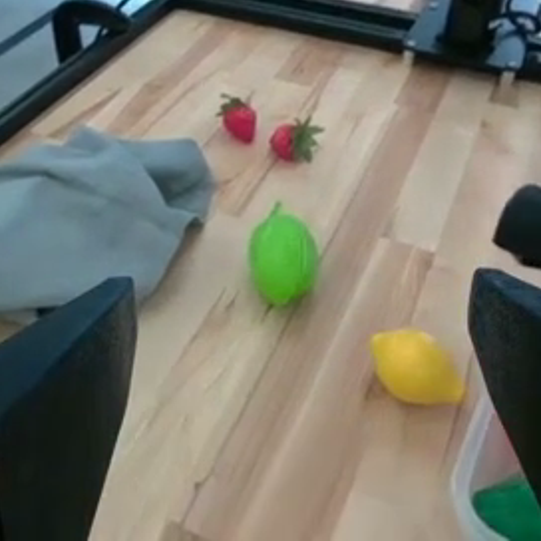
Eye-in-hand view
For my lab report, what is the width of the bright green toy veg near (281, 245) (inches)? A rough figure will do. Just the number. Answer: 2
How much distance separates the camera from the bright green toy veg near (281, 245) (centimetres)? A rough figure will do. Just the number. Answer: 45
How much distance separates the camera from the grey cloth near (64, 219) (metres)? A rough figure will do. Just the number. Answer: 0.46
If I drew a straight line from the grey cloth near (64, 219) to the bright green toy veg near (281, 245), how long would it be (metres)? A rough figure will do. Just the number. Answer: 0.15
